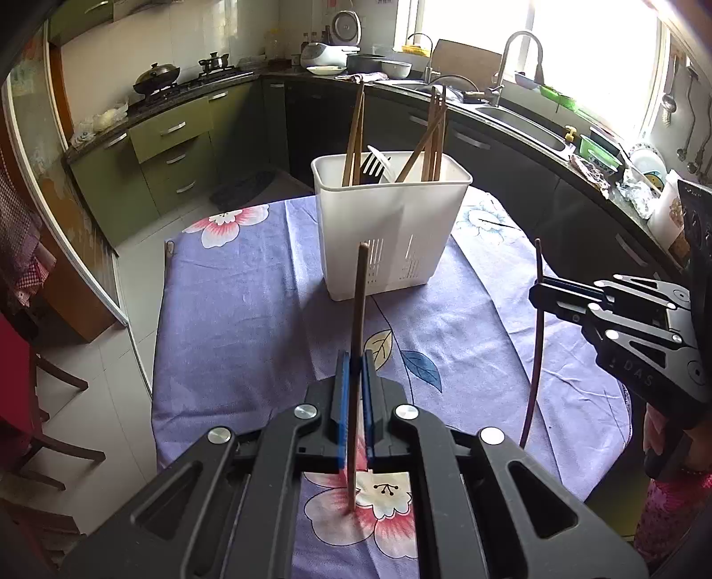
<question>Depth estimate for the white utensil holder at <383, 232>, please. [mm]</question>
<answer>252 mm</answer>
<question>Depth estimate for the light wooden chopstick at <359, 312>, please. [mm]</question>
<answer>114 mm</answer>
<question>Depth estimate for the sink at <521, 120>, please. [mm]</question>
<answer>853 mm</answer>
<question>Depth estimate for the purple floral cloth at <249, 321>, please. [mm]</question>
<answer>309 mm</answer>
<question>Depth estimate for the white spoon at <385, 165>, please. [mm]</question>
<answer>238 mm</answer>
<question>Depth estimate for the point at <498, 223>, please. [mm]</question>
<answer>453 mm</answer>
